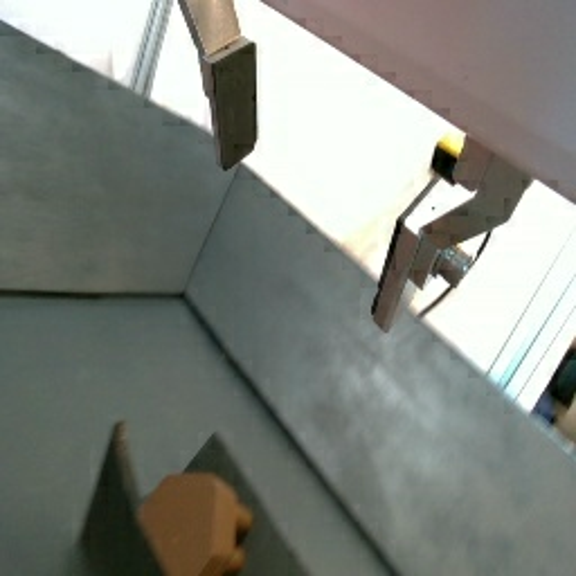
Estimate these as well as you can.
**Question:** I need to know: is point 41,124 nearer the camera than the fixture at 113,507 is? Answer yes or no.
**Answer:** No

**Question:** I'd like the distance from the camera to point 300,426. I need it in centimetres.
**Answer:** 40.0 centimetres

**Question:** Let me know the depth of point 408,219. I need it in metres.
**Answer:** 0.109 metres

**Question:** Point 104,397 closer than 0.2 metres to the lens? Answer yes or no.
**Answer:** No

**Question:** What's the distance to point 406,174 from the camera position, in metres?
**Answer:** 0.557 metres

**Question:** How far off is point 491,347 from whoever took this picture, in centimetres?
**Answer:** 48.9 centimetres

